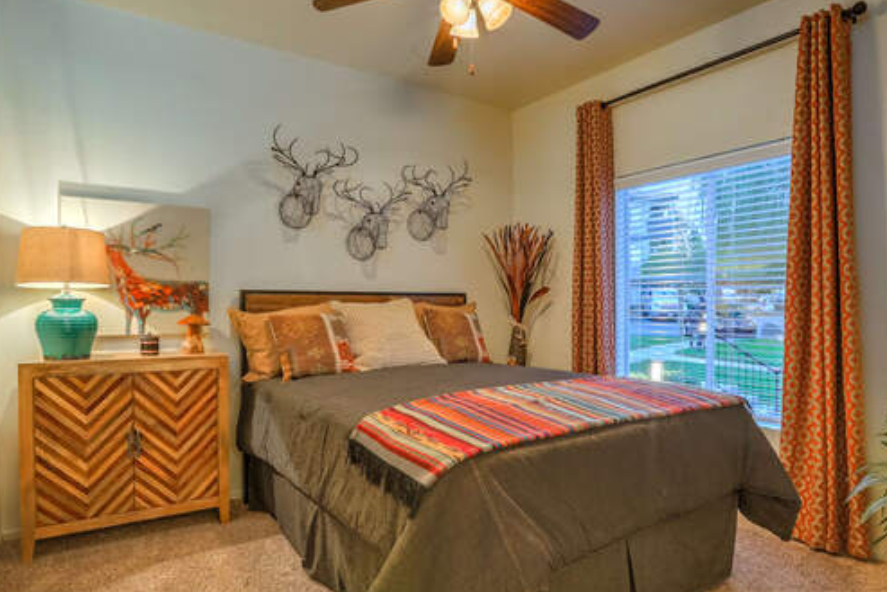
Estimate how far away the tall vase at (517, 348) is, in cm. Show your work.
Edges: (518, 324), (516, 366)
Actual span ≈ 32.4 cm
Span in pixels = √((518 − 516)² + (366 − 324)²) = 42 px
Focal length ≈ 540 px
Depth = focal length × actual span ÷ span in pixels = 540 × 32.4 ÷ 42 = 416.6 cm
